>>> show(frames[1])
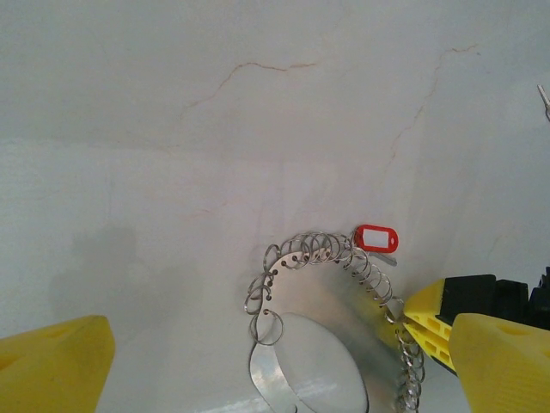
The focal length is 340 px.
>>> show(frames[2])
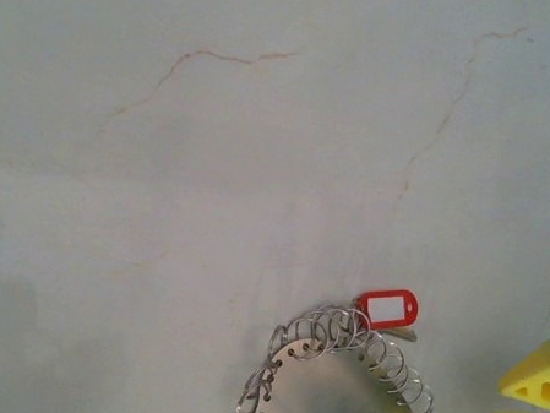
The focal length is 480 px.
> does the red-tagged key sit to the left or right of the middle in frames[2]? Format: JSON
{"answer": "right"}
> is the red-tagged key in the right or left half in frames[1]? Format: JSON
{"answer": "right"}
